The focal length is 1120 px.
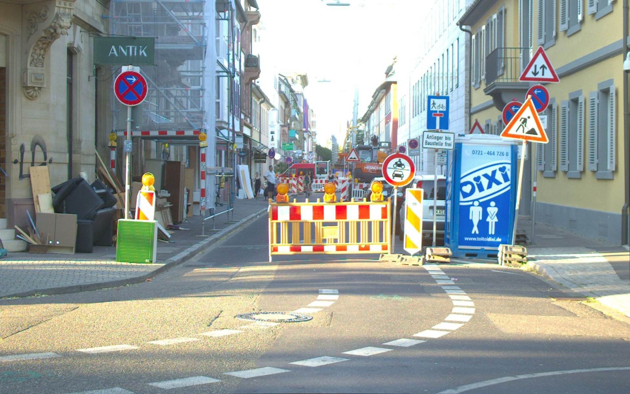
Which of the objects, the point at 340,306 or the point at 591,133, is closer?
the point at 340,306

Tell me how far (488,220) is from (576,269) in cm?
260

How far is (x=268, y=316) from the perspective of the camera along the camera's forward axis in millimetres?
12163

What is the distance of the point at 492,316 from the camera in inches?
502

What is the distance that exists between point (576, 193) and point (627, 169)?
5.36 m

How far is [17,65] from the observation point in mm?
20137

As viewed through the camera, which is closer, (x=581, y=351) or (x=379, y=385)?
(x=379, y=385)

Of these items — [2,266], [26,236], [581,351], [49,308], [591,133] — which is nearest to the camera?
[581,351]

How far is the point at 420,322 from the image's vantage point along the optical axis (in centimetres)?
1192

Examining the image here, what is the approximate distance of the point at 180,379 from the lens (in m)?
8.20

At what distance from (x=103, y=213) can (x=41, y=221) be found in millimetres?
1119

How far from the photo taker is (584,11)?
27840mm

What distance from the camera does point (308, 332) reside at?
11031mm

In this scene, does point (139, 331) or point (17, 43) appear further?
point (17, 43)

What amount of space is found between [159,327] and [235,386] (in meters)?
3.19

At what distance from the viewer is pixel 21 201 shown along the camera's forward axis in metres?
20.1

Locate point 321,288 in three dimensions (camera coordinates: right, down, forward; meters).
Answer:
(0.12, 1.29, 15.29)

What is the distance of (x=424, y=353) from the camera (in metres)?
9.87

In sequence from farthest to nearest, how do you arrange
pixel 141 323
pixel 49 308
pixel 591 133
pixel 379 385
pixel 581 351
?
pixel 591 133
pixel 49 308
pixel 141 323
pixel 581 351
pixel 379 385

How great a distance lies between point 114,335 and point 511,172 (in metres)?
11.6

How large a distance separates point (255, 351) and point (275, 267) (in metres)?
9.64

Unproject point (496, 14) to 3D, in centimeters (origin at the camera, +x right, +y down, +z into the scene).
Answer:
(700, -673, 4273)

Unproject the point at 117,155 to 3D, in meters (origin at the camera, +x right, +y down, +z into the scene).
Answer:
(-4.64, -0.88, 26.71)
